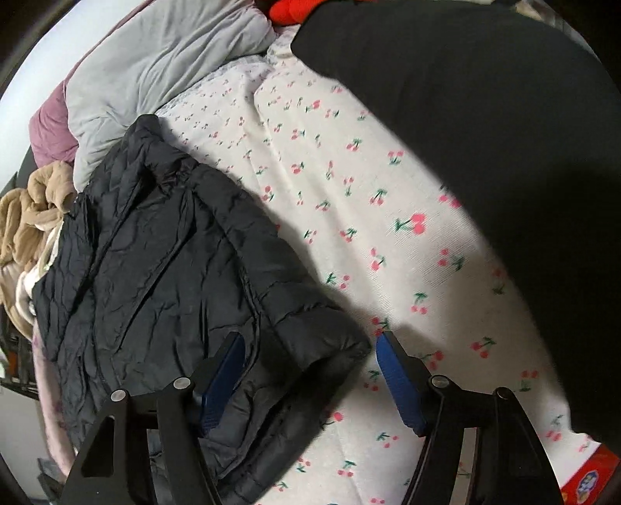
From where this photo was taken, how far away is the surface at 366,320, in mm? 143 millimeters
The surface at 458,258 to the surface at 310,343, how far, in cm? 8.8 centimeters
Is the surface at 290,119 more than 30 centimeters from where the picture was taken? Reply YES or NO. NO
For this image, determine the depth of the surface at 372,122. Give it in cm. 15.0 centimeters
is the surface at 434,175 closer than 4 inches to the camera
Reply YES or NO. NO
